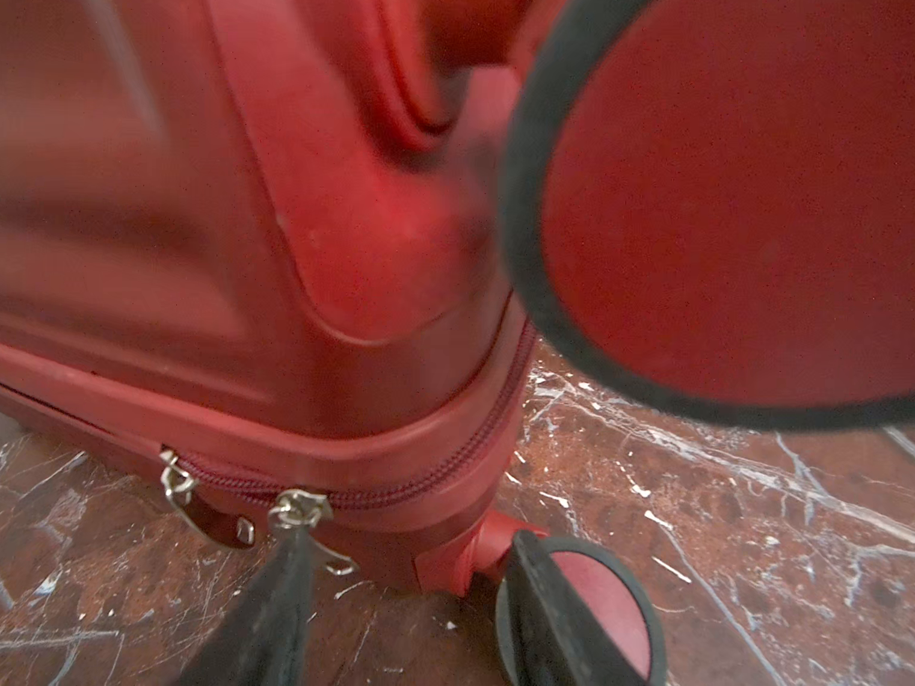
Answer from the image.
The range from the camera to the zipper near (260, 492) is 0.102 metres.
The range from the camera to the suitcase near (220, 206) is 0.056 metres.
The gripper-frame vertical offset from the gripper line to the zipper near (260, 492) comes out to 0.006 metres up.
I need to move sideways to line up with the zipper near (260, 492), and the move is 0.037 metres left.
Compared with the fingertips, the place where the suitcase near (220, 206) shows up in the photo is higher.
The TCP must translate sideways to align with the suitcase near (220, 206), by 0.026 metres left.
